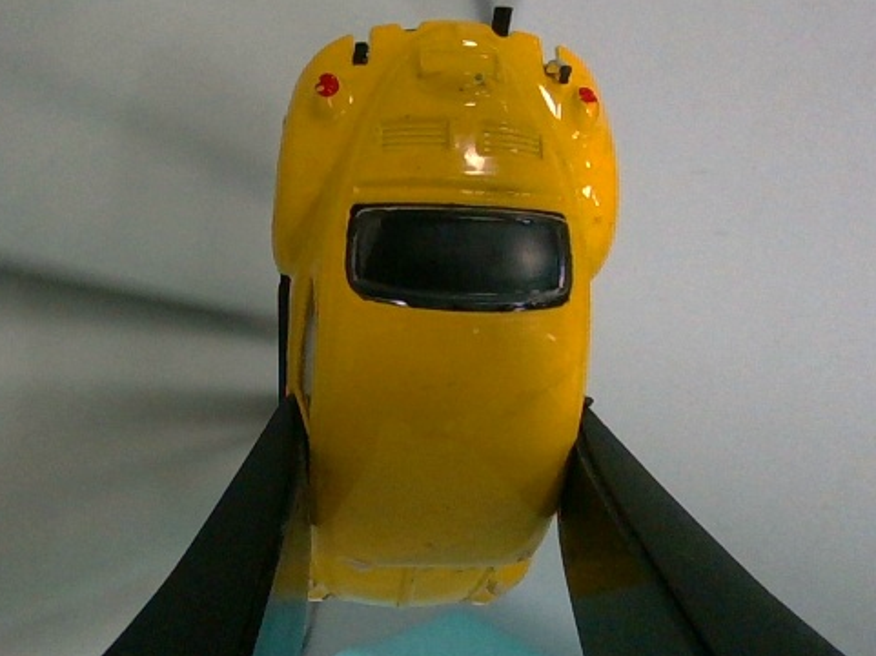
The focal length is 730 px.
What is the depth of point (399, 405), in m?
0.084
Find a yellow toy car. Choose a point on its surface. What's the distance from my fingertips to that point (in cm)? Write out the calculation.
Where the fingertips would meet: at (416, 408), depth ≈ 10.2 cm
Yellow toy car: at (445, 215), depth ≈ 8.5 cm
Ahead = object depth − fingertip depth = 8.5 − 10.2 = -1.7 cm
Right of the fingertips ≈ 0.2 cm
Down from the fingertips ≈ -2.6 cm
Distance = √(ahead² + right² + down²) = √((-1.7)² + 0.2² + (-2.6)²) = 3.1 cm
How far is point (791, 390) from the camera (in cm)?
30.6
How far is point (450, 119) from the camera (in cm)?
8.8
